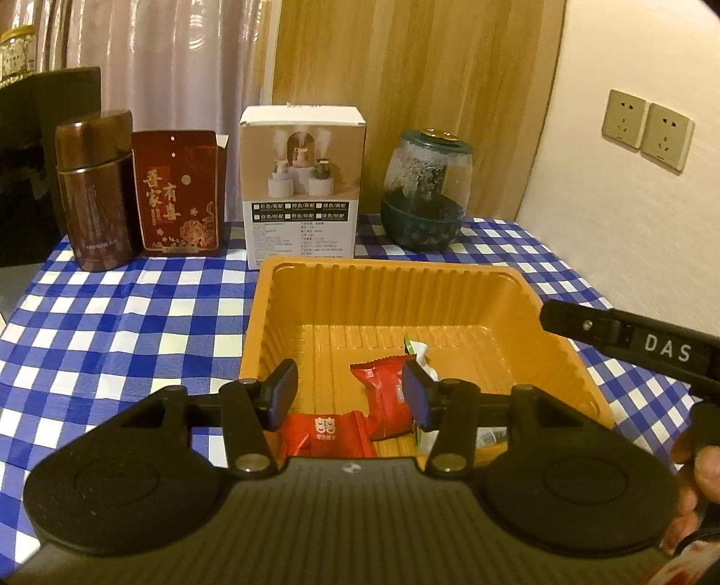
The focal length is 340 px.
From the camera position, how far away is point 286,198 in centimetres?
36.1

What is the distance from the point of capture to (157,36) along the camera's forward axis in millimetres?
839

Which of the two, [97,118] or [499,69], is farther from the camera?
[499,69]

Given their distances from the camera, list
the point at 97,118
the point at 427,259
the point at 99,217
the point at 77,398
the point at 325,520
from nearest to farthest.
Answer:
the point at 325,520 → the point at 77,398 → the point at 97,118 → the point at 99,217 → the point at 427,259

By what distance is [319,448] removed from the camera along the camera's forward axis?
20.6cm

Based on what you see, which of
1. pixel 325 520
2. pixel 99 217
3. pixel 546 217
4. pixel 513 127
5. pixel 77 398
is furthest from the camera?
pixel 546 217

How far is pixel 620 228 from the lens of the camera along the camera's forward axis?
411 mm

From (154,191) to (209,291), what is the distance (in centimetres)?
14.2

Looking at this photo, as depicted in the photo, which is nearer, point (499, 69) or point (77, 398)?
point (77, 398)

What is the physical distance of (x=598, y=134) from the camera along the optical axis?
0.42 meters

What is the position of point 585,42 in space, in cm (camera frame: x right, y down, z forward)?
(43.3, -44.4, 37.6)

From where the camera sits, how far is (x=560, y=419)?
2.87 inches

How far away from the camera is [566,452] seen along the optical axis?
54 millimetres

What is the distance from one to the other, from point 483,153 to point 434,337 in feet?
1.28

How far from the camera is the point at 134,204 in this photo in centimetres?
36.1

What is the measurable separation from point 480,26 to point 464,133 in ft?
0.66

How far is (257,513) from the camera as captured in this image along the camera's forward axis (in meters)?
0.05

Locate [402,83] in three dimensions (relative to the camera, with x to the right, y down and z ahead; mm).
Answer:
(79, -304, 439)

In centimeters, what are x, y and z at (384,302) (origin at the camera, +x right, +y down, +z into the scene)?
(3.5, 1.8, 33.9)

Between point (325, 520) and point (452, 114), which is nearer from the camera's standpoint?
point (325, 520)

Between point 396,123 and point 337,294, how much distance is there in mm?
310

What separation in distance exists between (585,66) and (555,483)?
0.68 metres

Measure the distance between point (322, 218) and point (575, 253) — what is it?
464mm
